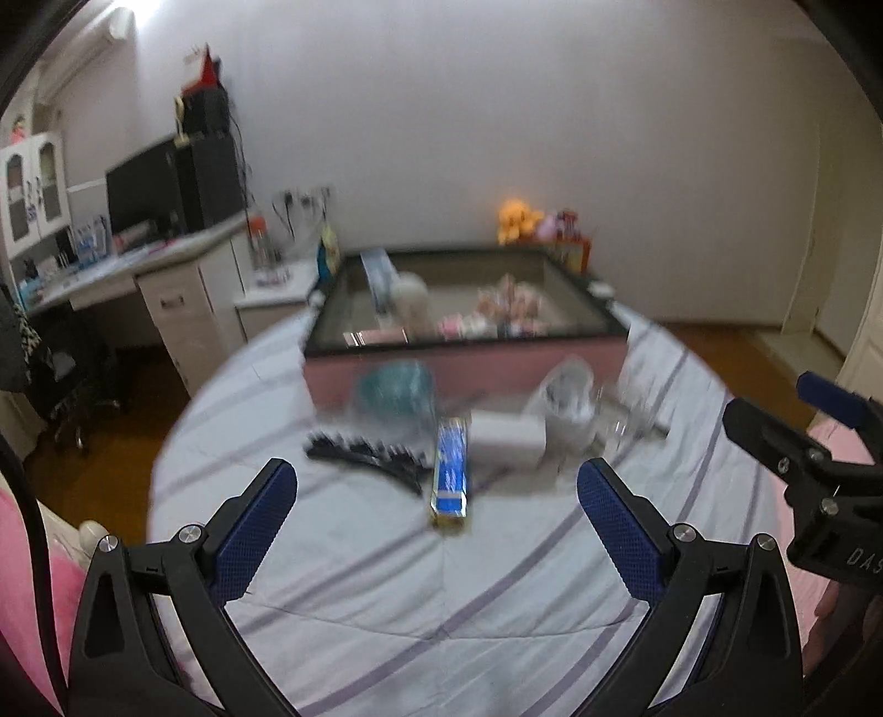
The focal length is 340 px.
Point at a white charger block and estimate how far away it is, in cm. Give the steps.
Pixel: (501, 439)
Edge pixels: (468, 436), (545, 443)
Apparent size = √((545 − 468)² + (443 − 436)²) = 77 px
Actual size ≈ 4.7 cm
Distance = focal length × actual size / apparent size = 340 × 4.7 / 77 = 20.8 cm
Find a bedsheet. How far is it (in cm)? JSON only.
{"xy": [366, 611], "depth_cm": 13.6}
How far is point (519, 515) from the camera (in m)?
0.185
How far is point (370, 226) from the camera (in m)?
1.312
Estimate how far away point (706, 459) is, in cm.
19.6
